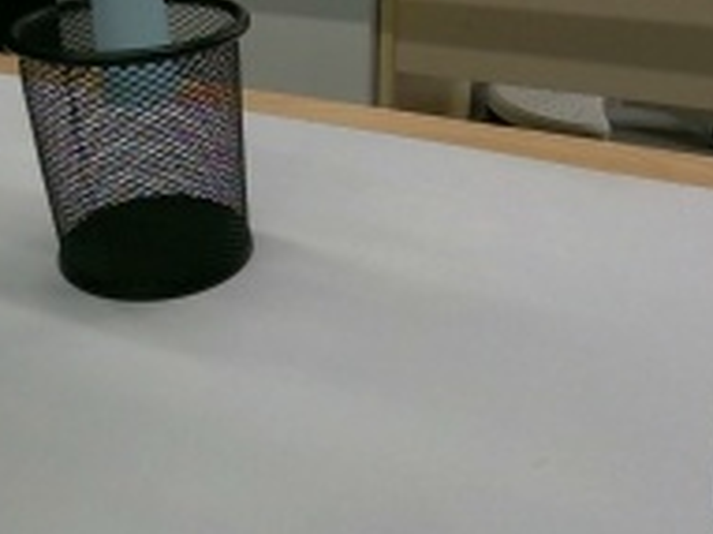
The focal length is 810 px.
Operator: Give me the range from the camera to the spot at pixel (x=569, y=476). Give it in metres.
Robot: 0.234 metres
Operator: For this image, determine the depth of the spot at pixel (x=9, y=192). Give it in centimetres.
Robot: 39.5 centimetres
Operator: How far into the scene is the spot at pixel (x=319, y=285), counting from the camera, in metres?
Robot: 0.323 metres
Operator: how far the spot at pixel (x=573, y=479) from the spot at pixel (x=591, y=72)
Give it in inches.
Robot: 52.2 inches
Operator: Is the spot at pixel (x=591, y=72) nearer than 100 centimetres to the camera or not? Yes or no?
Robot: no
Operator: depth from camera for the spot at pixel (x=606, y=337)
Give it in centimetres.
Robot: 29.6 centimetres
